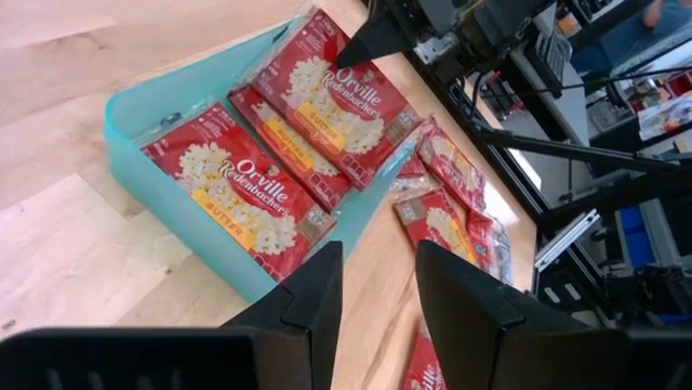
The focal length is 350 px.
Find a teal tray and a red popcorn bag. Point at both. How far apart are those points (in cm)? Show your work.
Teal tray: pixel (171, 92), depth ~ 25.7 cm
Red popcorn bag: pixel (320, 178), depth ~ 35.3 cm
Difference across the image ~ 11.8 cm
Depth difference = 35.3 - 25.7 = 9.6 cm
Distance = sqrt(difference across the image**2 + depth difference**2) = sqrt(11.8**2 + 9.6**2) = 15.2 cm
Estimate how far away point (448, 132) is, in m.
0.62
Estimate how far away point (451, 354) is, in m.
0.08
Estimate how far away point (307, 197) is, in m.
0.34
